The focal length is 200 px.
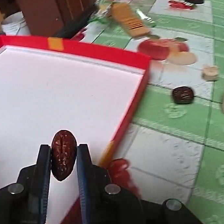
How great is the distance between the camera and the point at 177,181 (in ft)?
0.508

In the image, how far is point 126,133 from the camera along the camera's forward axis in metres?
0.193

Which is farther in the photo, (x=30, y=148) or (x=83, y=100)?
(x=83, y=100)

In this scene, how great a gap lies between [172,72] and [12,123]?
0.200 metres

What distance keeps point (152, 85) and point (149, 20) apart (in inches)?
6.18

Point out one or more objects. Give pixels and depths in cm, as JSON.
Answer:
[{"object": "green fruit-print tablecloth", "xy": [210, 163], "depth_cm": 16.1}, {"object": "wrinkled dark red date", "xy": [63, 163], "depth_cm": 10.6}]

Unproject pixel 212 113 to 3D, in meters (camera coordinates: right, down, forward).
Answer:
(0.110, 0.002, 0.196)

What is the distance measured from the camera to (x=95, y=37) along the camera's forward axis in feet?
1.059

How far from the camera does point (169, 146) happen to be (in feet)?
0.585

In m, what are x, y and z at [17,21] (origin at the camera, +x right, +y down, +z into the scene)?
(-0.834, -0.845, 1.566)

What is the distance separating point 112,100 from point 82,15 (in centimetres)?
26.7

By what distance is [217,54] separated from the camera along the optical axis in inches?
10.16

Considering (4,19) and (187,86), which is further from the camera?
(4,19)

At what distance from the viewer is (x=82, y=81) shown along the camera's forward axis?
23.4 centimetres

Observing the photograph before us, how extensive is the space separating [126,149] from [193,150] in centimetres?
6.3

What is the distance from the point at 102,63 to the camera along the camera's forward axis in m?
0.249

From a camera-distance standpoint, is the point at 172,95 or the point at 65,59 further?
the point at 65,59

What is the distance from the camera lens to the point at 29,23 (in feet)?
4.959
